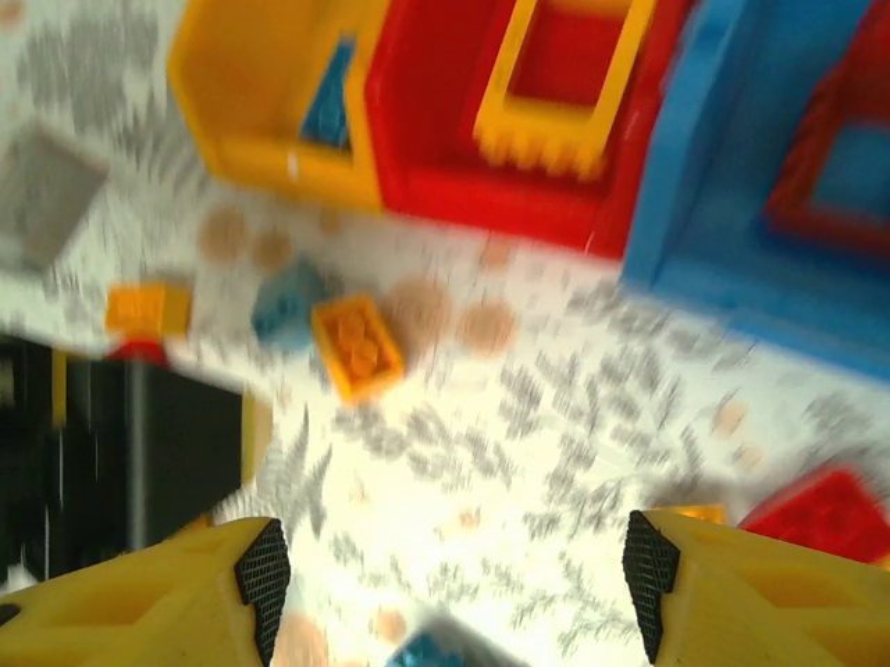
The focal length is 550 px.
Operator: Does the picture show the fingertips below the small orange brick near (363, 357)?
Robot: yes
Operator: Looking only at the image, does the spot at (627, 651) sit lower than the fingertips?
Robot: yes
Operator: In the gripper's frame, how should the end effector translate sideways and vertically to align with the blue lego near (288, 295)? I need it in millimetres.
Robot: 82 millimetres left, 29 millimetres down
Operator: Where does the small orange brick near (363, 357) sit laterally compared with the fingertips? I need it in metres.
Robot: 0.043 metres left
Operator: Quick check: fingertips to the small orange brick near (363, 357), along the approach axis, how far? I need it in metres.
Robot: 0.176 metres
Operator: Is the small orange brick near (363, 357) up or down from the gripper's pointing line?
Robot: down
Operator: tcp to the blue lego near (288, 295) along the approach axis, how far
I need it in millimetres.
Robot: 193 millimetres
